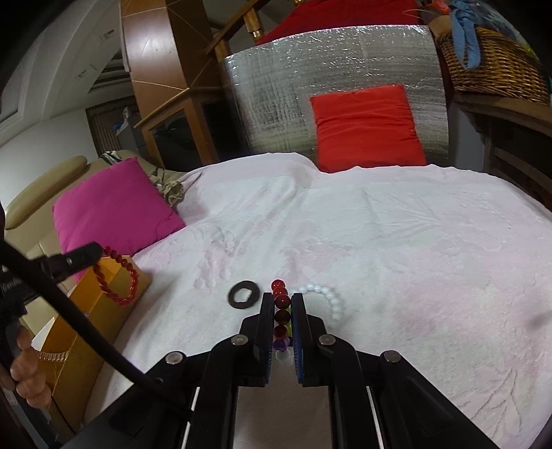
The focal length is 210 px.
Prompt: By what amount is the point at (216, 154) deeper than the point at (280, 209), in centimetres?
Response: 43.8

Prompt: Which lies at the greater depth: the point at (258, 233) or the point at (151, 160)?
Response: point at (151, 160)

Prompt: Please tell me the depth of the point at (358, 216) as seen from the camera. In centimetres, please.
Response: 33.1

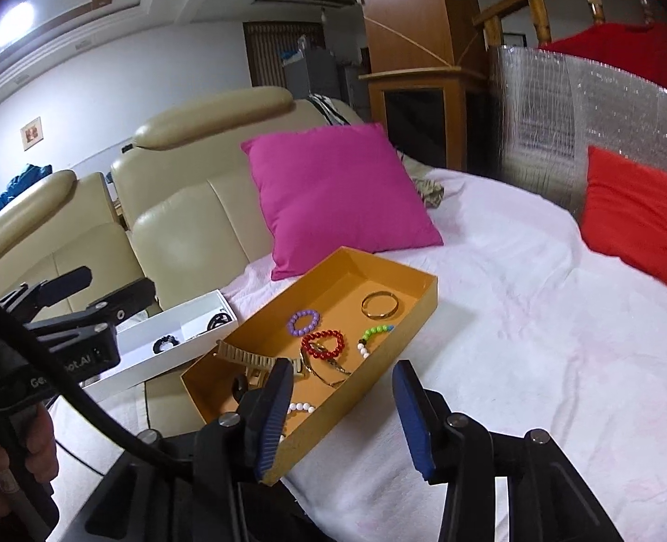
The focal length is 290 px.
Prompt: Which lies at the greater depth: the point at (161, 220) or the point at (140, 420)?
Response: point at (161, 220)

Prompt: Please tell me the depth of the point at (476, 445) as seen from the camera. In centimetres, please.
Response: 6.2

